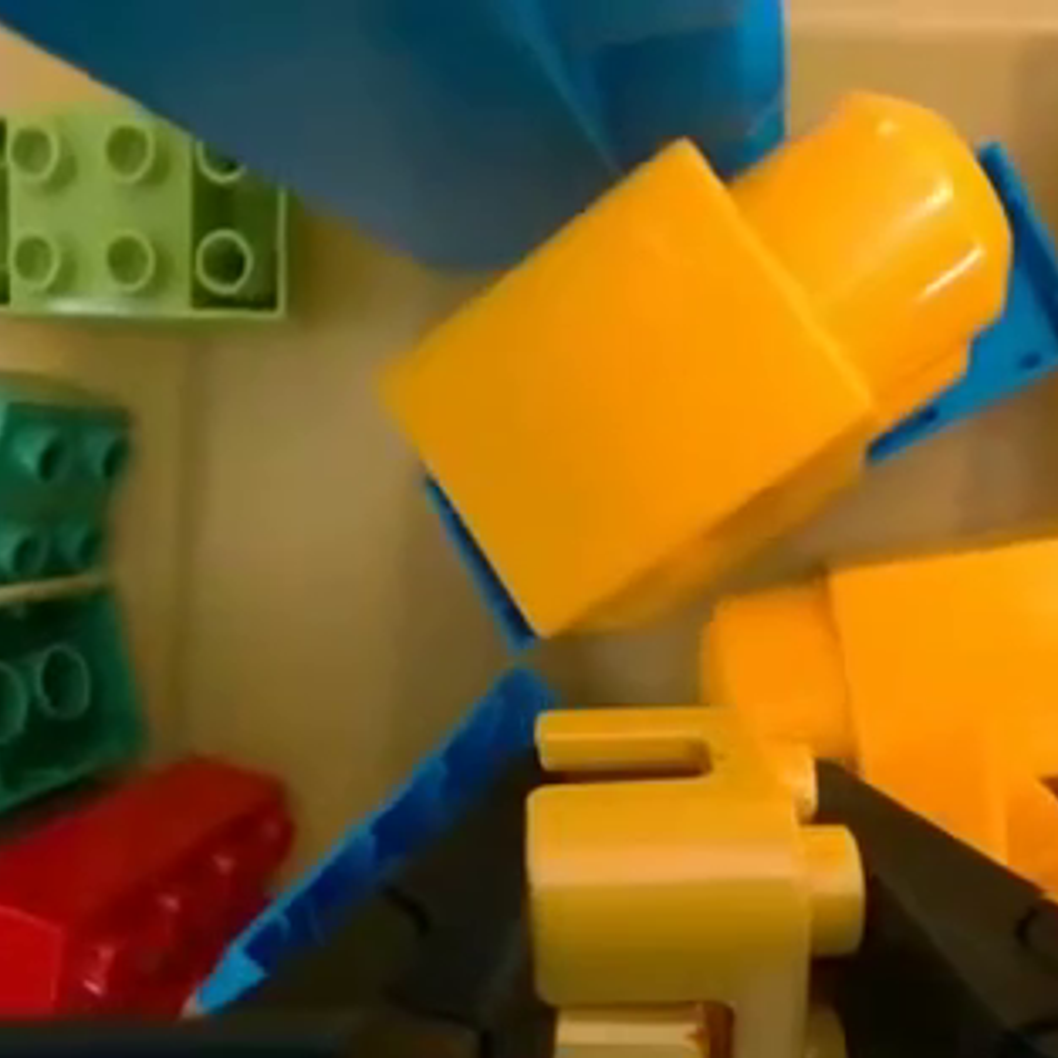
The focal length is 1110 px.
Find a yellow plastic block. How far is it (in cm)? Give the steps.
Position in the image: (647, 400)
Endpoints: (470, 532), (971, 157)
Apparent span = √((971 - 470)² + (532 - 157)²) = 626 px
True span ≈ 6.0 cm
Distance from the camera = focal length · true span / apparent span = 1110 · 6.0 / 626 = 10.6 cm
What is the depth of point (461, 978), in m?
0.064
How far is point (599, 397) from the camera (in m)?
0.103
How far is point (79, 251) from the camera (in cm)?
16.9
